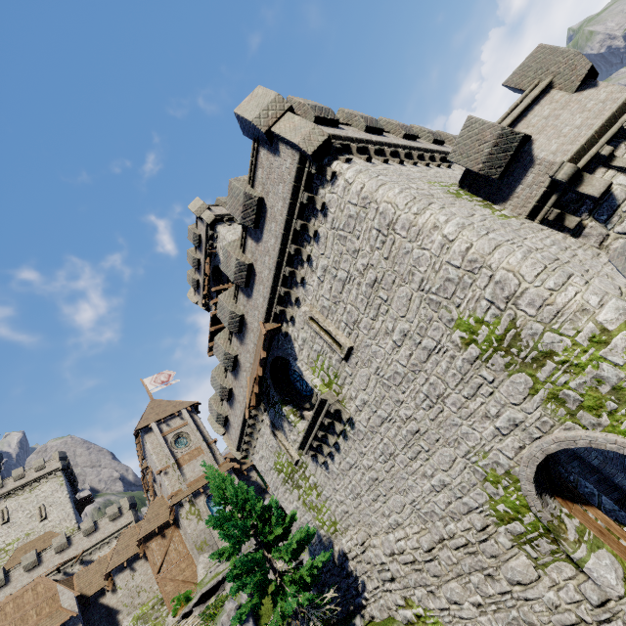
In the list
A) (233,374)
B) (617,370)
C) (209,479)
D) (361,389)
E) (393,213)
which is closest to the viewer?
(617,370)

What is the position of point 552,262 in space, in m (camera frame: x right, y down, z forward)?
(5.39, -1.14, 7.06)

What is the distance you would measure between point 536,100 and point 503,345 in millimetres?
8623

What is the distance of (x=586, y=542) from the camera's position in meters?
7.46

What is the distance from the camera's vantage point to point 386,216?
8.93 m

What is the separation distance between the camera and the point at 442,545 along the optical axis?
10.3 m

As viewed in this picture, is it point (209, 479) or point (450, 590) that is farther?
point (209, 479)

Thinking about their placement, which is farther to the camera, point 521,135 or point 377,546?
point 377,546

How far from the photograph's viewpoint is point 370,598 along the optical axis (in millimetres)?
13617

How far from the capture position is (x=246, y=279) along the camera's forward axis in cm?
1434

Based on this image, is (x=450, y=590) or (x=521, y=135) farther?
(x=450, y=590)

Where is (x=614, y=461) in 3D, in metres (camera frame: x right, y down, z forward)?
(11.82, 5.81, 12.27)

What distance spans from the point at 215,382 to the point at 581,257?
732 inches

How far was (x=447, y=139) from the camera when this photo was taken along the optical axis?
63.8ft

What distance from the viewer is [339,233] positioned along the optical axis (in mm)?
10367

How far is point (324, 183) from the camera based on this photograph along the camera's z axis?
1030 centimetres

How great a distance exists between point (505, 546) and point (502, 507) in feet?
3.80

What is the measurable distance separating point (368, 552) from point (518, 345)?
11.5 meters

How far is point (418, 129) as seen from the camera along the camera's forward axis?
17.7 metres

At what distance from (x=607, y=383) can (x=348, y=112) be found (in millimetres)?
13441

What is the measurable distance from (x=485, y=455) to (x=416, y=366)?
2949 mm

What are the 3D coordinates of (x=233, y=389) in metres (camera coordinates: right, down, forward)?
(-4.95, 4.77, 19.44)

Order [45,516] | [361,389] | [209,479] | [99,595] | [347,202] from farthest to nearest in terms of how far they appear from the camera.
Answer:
[45,516]
[99,595]
[209,479]
[361,389]
[347,202]
